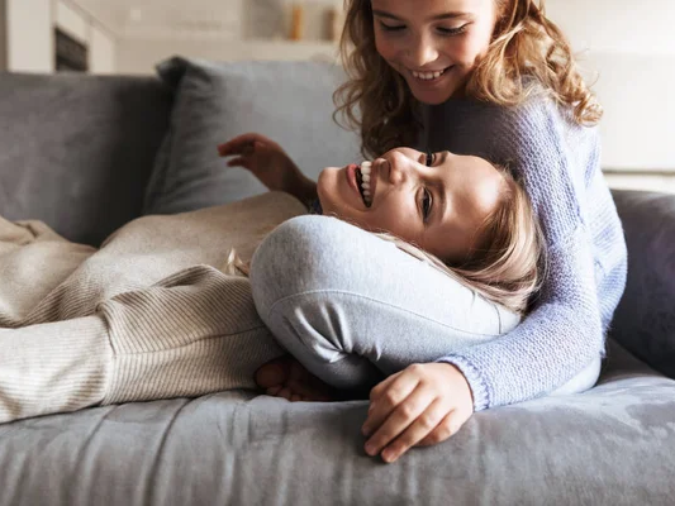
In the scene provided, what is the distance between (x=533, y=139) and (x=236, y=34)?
333cm

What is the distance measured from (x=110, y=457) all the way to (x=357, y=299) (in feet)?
0.94

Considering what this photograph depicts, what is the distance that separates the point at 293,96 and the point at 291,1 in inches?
103

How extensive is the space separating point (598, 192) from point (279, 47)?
300cm

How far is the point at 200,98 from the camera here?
162 cm

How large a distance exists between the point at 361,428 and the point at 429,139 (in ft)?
2.38

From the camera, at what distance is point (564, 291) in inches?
37.0

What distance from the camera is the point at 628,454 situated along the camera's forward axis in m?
0.71

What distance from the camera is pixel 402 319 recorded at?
2.58ft

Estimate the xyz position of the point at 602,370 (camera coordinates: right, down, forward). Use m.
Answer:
(0.42, 0.18, 1.15)

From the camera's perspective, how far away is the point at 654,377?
1020 mm

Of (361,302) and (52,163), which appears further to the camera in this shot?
(52,163)

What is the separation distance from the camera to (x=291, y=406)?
786 millimetres

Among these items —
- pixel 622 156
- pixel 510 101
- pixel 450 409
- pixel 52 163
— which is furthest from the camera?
pixel 622 156

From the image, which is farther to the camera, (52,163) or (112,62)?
(112,62)

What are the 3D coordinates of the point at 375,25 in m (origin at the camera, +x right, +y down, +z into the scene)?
(0.06, -0.38, 1.24)

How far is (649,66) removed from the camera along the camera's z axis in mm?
3647

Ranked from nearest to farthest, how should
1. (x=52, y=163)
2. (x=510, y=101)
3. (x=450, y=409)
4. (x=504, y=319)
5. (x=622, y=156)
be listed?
(x=450, y=409)
(x=504, y=319)
(x=510, y=101)
(x=52, y=163)
(x=622, y=156)

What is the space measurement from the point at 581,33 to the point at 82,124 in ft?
9.75

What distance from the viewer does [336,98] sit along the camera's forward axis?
1597 mm

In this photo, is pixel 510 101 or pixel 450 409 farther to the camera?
pixel 510 101

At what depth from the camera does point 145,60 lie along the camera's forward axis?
13.1 ft

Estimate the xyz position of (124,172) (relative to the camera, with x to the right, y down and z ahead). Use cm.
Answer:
(-48, -18, 166)
